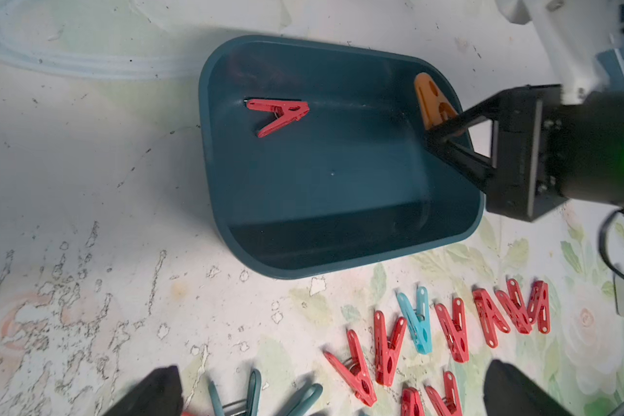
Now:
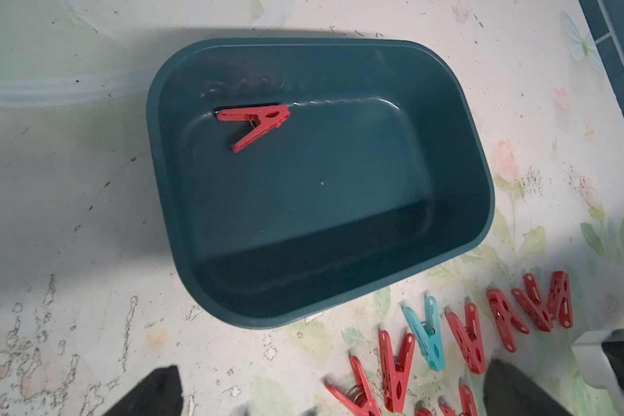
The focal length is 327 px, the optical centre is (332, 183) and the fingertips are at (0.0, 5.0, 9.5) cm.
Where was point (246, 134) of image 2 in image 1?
[270, 123]
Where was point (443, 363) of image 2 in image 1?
[430, 348]
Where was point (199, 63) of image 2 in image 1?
[239, 55]
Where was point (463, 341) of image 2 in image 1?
[449, 331]
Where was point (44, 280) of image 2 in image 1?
[89, 226]
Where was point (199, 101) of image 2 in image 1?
[234, 89]
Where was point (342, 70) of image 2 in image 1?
[357, 77]
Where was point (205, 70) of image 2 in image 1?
[243, 62]
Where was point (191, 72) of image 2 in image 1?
[232, 61]
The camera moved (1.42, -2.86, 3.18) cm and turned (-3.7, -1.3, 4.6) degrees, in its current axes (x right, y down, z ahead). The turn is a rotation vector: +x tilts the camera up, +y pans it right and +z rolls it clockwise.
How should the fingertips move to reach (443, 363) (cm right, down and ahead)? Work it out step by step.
In image 1: (430, 348)
Lens distortion: small
With the camera's turn undone = (430, 348) rotated by (3.7, 1.3, -4.6) degrees = (447, 315)
Parallax in y = 315 - 363 = -48 px
Pixels from centre = 315 - 183 = 132 px
Depth = (focal length * move down - pixels from centre * move ahead) / parallax = (327 * (-2.86) - 132 * 3.18) / (-48) = (-935.22 - 419.76) / (-48) = -1354.98 / (-48) = 28.2 cm
Right of the camera ≈ 9.7 cm
Down from the camera ≈ 14.4 cm
From the fingertips = (right, down, depth) - fingertips = (9.7, 14.4, 28.2) - (0.0, 5.0, 9.5) = (9.7, 9.4, 18.7) cm
Between the fingers? no
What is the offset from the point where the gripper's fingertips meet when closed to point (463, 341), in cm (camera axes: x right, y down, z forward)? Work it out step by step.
In image 1: (449, 331)
Lens distortion: small
With the camera's turn undone = (449, 331) rotated by (3.7, 1.3, -4.6) degrees = (465, 298)
Parallax in y = 298 - 341 = -43 px
Pixels from centre = 298 - 183 = 115 px
Depth = (focal length * move down - pixels from centre * move ahead) / parallax = (327 * (-2.86) - 115 * 3.18) / (-43) = (-935.22 - 365.7) / (-43) = -1300.92 / (-43) = 30.3 cm
Right of the camera ≈ 12.2 cm
Down from the camera ≈ 13.6 cm
From the fingertips = (right, down, depth) - fingertips = (12.2, 13.6, 30.3) - (0.0, 5.0, 9.5) = (12.2, 8.6, 20.8) cm
Between the fingers? no
